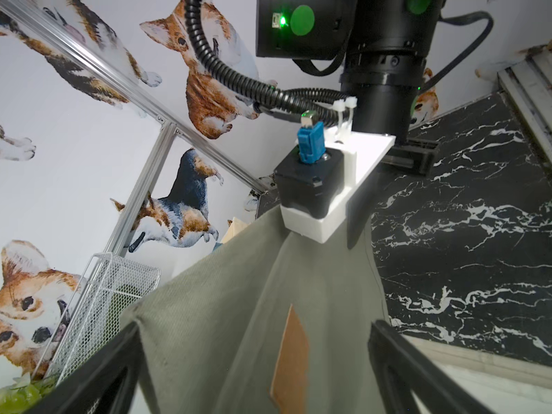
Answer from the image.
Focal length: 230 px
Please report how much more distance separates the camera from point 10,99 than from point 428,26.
29.7 centimeters
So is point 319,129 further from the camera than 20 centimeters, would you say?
No
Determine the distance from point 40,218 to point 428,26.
67.5 centimeters
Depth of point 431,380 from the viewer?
7.2 centimeters
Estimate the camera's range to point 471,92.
57.7 centimeters
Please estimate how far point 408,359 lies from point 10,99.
76.8 centimeters
